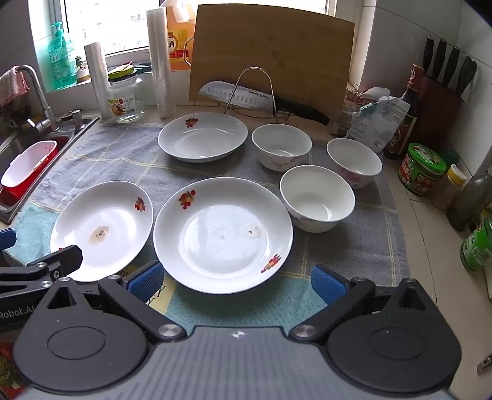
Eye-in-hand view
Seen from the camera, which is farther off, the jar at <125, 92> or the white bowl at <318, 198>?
It would be the jar.
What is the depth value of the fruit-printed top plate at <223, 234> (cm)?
About 32.2 centimeters from the camera.
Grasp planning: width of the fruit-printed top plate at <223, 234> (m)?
The fruit-printed top plate at <223, 234>: about 0.182 meters.
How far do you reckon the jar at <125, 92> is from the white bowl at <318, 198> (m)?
I get 0.531 meters.
